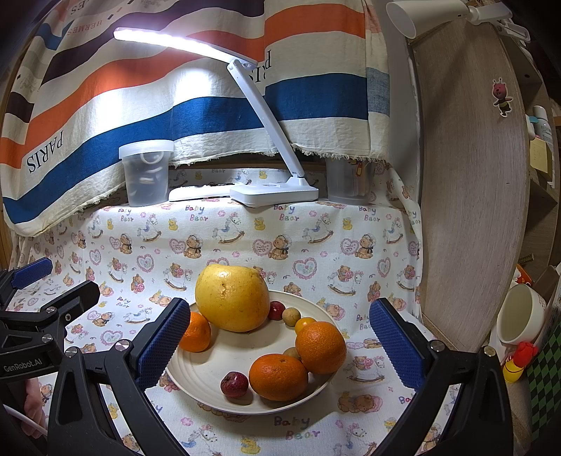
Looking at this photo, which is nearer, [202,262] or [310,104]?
[310,104]

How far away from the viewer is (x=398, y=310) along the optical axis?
1.038ft

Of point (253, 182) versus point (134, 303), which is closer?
point (134, 303)

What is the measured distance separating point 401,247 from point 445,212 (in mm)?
102

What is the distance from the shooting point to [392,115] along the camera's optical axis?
1.025 ft

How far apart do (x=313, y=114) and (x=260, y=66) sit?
0.627 ft

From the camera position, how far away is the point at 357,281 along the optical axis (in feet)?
0.993

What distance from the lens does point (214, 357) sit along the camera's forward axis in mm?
200

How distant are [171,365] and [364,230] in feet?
1.020

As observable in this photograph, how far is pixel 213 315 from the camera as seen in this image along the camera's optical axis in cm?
21.2

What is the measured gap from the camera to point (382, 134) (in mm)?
218

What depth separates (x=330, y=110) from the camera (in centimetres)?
24.0

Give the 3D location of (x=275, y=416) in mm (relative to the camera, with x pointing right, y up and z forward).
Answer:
(-4, -155, 138)

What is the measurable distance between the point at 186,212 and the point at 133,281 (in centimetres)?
16.6

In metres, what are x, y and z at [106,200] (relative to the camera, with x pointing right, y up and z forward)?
(-0.330, 0.069, 0.307)

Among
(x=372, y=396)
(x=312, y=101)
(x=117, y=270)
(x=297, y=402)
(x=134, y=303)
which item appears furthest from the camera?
(x=117, y=270)

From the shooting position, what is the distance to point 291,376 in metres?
0.144

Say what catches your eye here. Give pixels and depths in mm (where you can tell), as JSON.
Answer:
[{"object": "wooden panel", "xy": [473, 210]}, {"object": "white mug", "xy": [519, 314]}, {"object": "large yellow pomelo", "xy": [231, 297], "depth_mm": 212}, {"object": "cream plate", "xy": [210, 371], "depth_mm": 180}]
